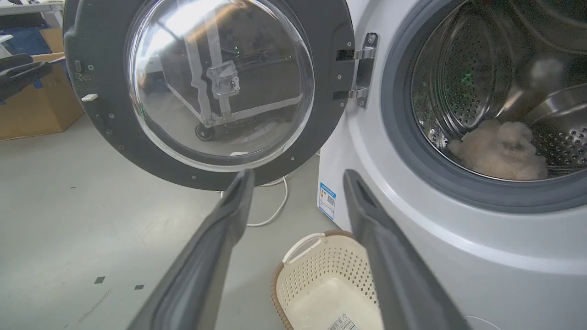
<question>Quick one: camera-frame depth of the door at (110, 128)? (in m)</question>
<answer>0.365 m</answer>
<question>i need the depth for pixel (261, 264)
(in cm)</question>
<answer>62.8 cm</answer>
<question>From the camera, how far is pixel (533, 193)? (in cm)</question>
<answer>28.9 cm</answer>
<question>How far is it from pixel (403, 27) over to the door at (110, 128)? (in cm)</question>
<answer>51.1 cm</answer>
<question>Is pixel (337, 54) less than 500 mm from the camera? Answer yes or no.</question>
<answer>yes</answer>
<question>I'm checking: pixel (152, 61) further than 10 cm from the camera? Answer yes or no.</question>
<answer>yes</answer>
